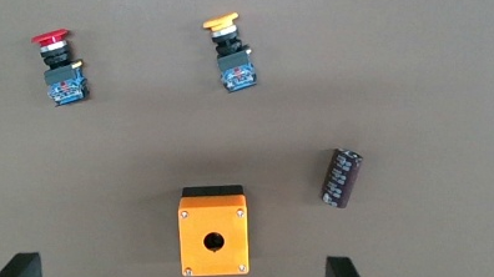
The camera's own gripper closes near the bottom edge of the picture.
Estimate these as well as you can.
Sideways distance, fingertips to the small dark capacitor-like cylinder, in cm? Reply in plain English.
In the left-right direction, the small dark capacitor-like cylinder is displaced from the claw by 15.5 cm right.

